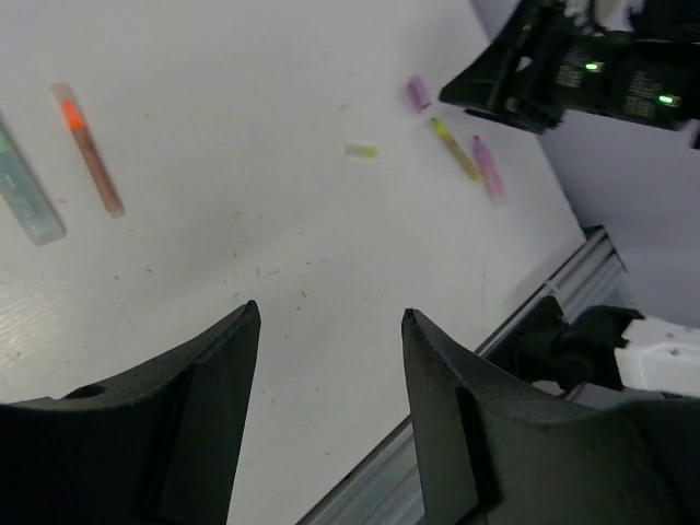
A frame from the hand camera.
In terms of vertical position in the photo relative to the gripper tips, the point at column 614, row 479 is further down.
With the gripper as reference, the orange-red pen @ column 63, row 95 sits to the left.
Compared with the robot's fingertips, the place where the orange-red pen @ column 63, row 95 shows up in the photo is higher.
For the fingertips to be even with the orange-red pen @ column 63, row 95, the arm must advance 10.2 inches.
